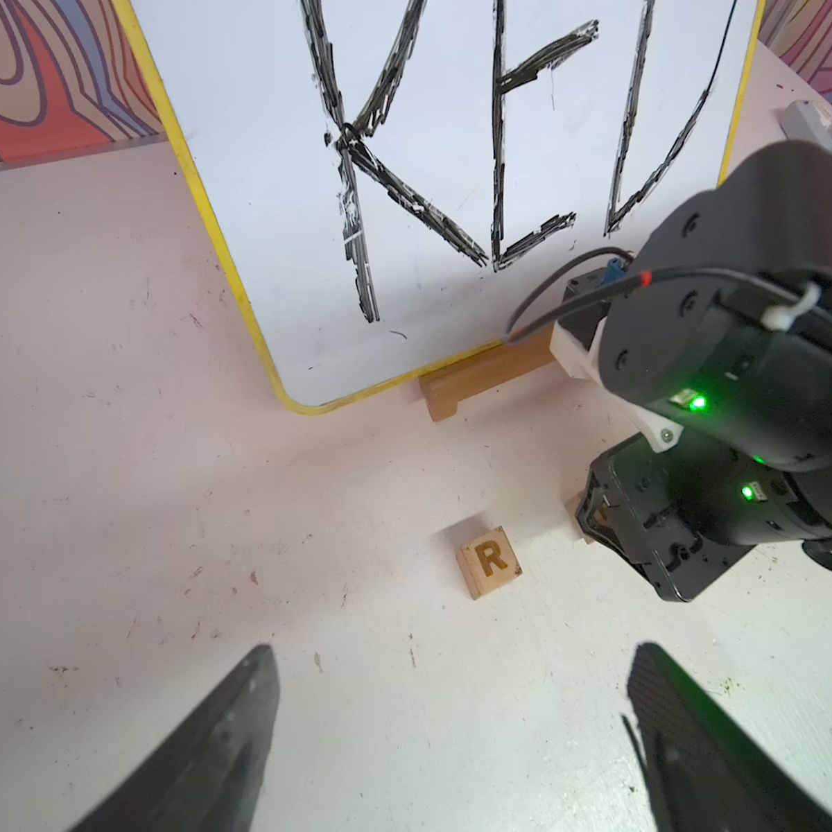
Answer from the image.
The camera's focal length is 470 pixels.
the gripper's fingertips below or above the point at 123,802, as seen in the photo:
above
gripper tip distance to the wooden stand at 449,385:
23 cm
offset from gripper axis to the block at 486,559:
right 2 cm / down 12 cm
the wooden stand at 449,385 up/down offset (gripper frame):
down 4 cm
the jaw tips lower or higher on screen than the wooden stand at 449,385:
lower
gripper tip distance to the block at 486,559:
20 cm
